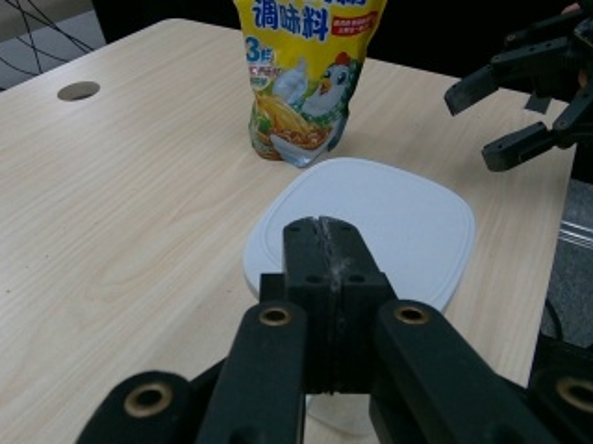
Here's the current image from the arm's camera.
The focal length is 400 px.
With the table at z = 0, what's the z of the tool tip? 0.138m
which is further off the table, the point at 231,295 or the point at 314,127 The point at 314,127
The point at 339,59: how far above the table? 0.096m
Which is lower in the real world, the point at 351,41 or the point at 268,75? The point at 268,75
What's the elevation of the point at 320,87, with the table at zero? 0.076m
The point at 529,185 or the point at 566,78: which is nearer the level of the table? The point at 529,185
